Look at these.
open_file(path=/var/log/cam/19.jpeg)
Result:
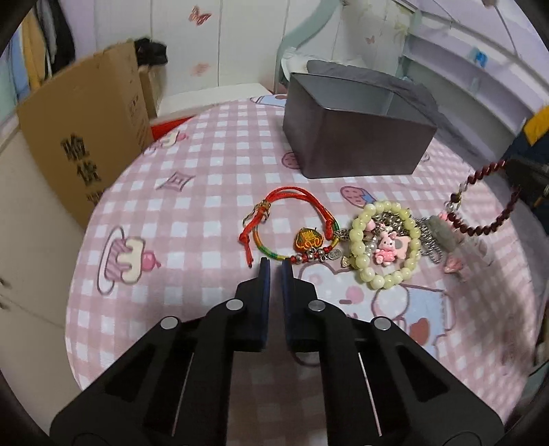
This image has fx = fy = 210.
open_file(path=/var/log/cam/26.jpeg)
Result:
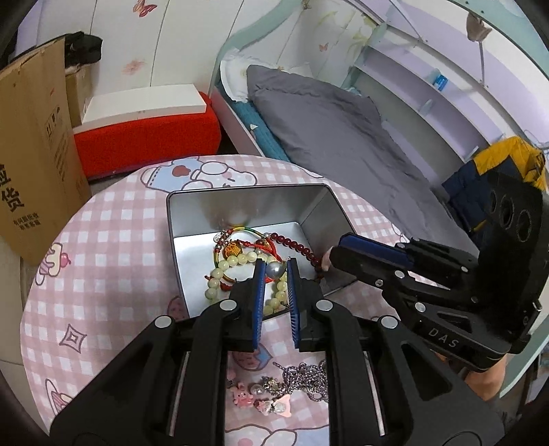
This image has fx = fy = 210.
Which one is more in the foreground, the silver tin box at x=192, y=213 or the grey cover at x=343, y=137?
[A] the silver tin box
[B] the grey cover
[A]

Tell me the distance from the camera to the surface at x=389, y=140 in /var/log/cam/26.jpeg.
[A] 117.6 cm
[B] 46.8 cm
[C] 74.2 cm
[A]

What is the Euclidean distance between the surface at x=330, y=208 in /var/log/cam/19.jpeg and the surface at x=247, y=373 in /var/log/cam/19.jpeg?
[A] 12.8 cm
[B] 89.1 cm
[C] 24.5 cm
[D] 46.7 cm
[A]

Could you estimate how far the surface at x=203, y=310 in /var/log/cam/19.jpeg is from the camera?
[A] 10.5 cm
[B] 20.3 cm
[A]

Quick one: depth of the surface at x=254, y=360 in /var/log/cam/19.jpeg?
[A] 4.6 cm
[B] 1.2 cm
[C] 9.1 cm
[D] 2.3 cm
[C]

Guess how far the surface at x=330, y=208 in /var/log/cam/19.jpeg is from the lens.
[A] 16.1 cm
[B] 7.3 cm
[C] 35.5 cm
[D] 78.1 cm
[A]

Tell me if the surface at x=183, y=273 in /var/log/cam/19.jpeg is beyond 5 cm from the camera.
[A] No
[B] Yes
[B]

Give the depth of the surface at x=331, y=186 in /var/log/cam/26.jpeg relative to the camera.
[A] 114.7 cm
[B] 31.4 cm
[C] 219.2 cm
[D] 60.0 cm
[B]

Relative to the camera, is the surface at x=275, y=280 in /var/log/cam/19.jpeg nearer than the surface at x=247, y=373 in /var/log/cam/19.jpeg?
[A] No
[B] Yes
[A]

